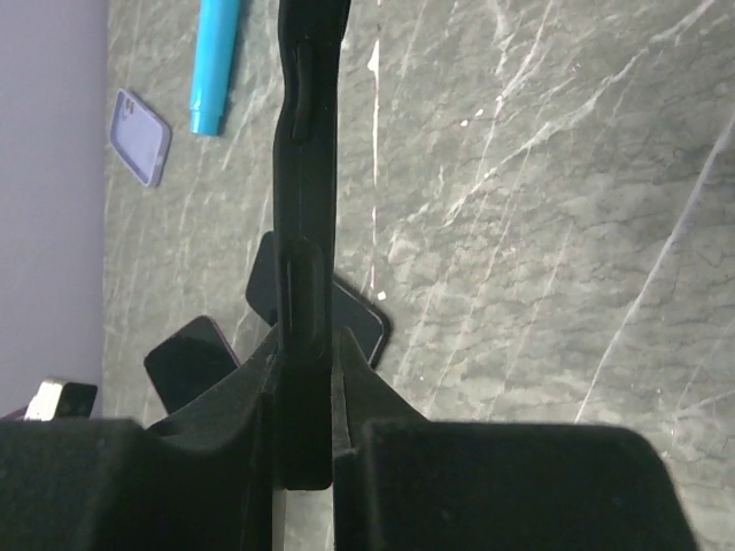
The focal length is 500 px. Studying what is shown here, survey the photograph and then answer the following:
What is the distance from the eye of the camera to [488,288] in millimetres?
288

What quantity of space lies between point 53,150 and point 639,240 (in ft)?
2.37

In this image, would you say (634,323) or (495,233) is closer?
(634,323)

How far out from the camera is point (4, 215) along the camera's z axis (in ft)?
2.04

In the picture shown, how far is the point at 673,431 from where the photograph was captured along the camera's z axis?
229 mm

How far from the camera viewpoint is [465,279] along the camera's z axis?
0.30 metres

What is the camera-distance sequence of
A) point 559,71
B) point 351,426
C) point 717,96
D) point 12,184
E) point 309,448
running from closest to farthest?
point 351,426, point 309,448, point 717,96, point 559,71, point 12,184

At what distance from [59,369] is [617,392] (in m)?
0.71

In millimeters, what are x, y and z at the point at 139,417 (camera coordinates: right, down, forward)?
(-283, 176, 599)

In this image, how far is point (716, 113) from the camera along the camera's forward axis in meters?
0.22

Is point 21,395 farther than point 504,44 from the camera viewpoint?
Yes

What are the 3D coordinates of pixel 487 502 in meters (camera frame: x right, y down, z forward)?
(0.007, 0.014, 0.031)

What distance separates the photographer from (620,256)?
24.3 centimetres

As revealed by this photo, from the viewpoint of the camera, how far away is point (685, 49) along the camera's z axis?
0.23 metres

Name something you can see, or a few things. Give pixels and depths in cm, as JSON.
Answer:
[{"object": "black phone case", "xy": [306, 172], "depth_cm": 9.5}, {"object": "pale blue-grey phone case", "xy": [141, 137], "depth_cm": 58.6}]

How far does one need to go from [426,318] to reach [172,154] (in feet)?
1.23

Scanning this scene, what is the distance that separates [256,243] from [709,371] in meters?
0.33

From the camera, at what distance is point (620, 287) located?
24.3 cm
